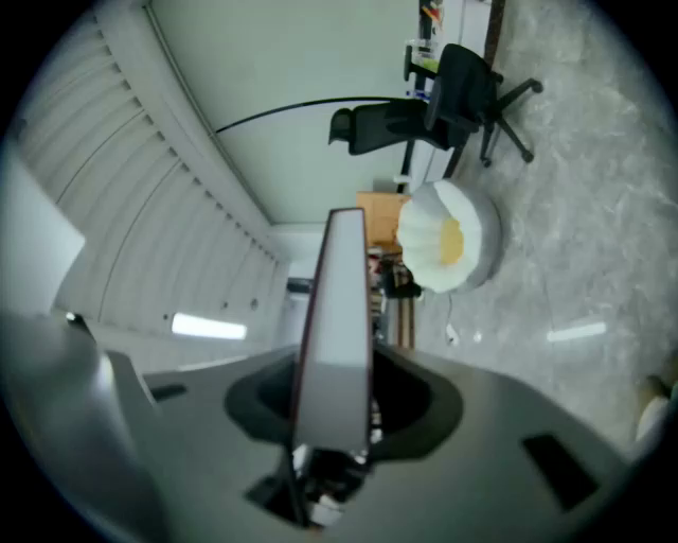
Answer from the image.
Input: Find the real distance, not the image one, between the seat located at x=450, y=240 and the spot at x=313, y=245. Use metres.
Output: 2.22 m.
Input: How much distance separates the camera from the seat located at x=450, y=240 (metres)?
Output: 0.99 m.
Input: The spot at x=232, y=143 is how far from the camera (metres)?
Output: 1.24 m.
